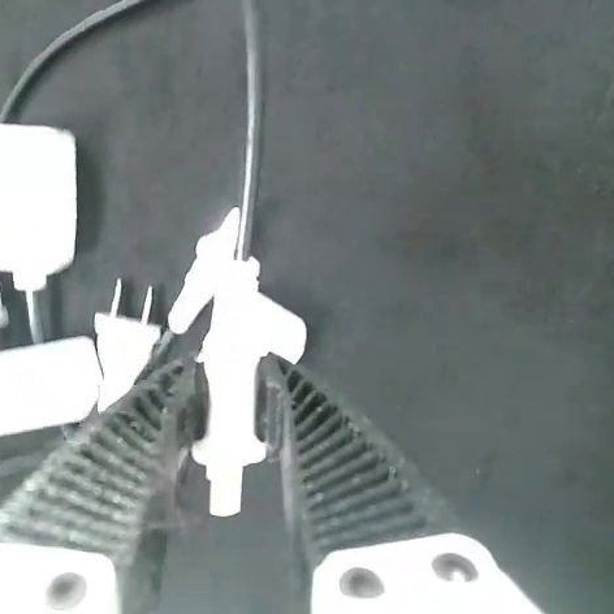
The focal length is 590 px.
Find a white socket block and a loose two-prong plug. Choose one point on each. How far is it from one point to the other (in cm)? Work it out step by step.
White socket block: pixel (17, 384), depth ≈ 20.8 cm
Loose two-prong plug: pixel (126, 337), depth ≈ 22.3 cm
Difference across the image ≈ 3.8 cm
Depth difference = 22.3 - 20.8 = 1.5 cm
Total distance = sqrt(difference across the image^2 + depth difference^2) = sqrt(3.8^2 + 1.5^2) = 4.1 cm
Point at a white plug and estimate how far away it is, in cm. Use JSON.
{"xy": [241, 324], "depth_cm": 13.2}
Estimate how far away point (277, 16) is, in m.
0.212
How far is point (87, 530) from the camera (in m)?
0.083
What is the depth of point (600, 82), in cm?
21.0
